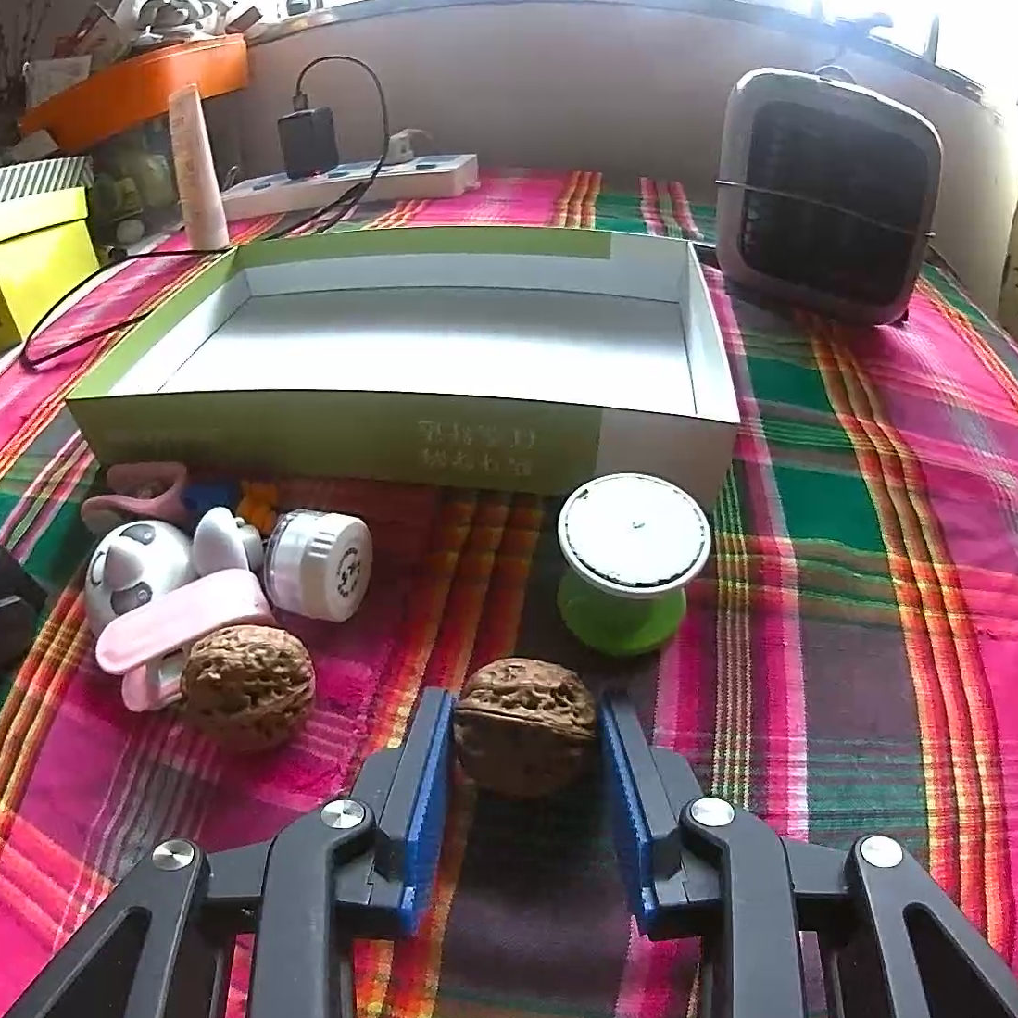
1. The pink clip stays where it is. Does the green-and-white spool need to be moved left or right to reach it?
[1] left
[2] right
[1] left
2. Would you say the green-and-white spool is wider than 0.01 m?
[1] Yes
[2] No
[1] Yes
3. The green-and-white spool won't move. To reach it, does the walnut go up or down in the image?
[1] up
[2] down
[1] up
4. To put the pink clip where the walnut is, should it go right or left in the photo?
[1] right
[2] left
[1] right
